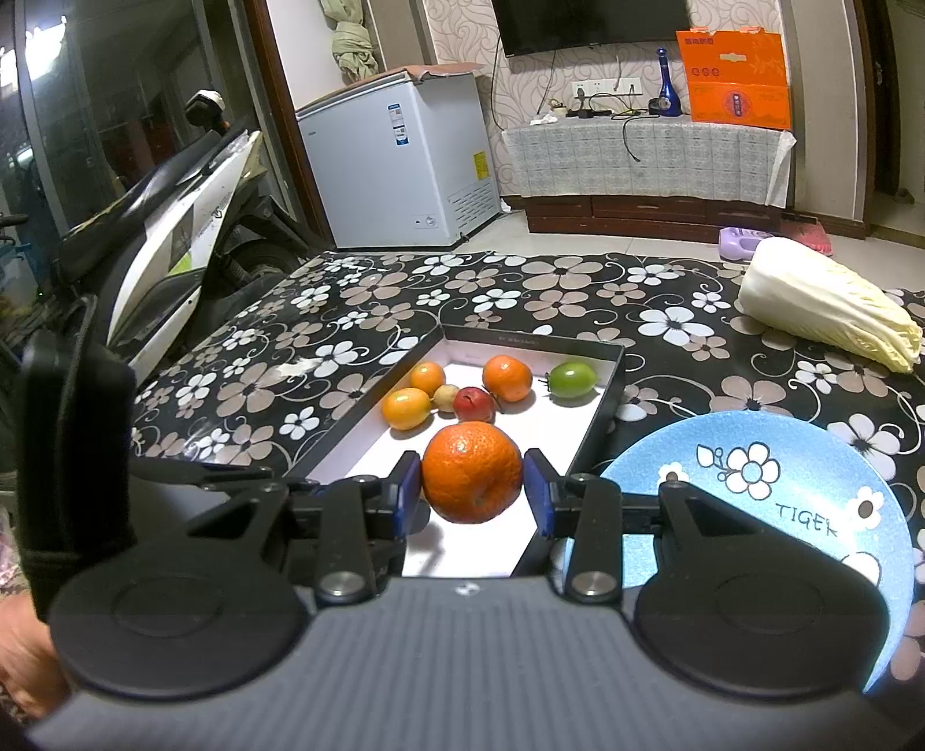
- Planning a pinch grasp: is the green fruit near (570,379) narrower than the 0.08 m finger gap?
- Yes.
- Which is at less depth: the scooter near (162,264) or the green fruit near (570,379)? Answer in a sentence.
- The closer one is the green fruit.
